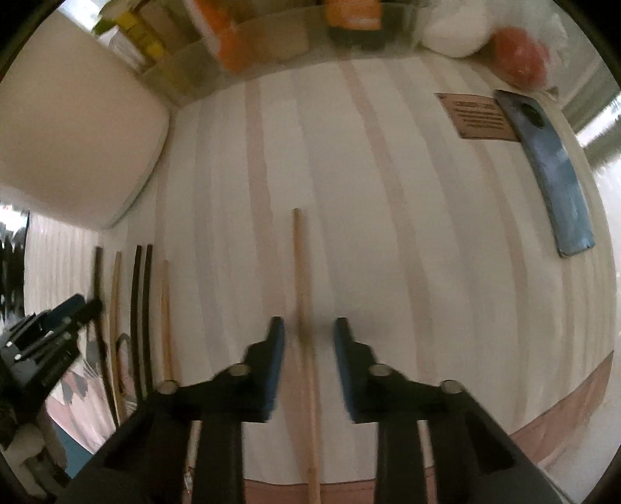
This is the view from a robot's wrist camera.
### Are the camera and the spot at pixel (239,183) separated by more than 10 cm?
Yes

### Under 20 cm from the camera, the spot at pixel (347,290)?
Yes

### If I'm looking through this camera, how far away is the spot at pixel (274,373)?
7.4 cm

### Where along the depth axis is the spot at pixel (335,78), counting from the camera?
16.3 cm

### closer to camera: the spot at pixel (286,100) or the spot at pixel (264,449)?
The spot at pixel (264,449)

